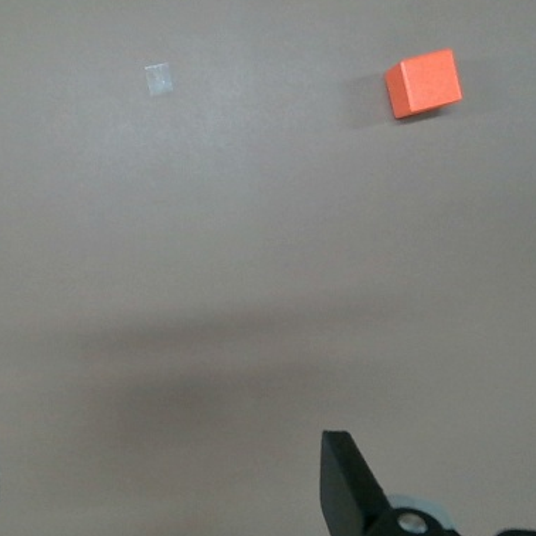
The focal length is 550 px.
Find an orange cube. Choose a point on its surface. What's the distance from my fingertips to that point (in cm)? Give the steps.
Where the fingertips would meet: at (161, 442), depth ~ 16.4 cm
Orange cube: at (423, 82), depth ~ 51.0 cm
Forward = object depth - fingertip depth = 51.0 - 16.4 = 34.6 cm
Right of the fingertips ~ 22.2 cm
Down from the fingertips ~ -20.4 cm
Straight-line distance = sqrt(forward**2 + right**2 + down**2) = sqrt(34.6**2 + 22.2**2 + (-20.4)**2) = 45.9 cm
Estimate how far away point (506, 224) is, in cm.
56.3
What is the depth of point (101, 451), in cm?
58.8
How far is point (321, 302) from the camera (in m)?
0.572
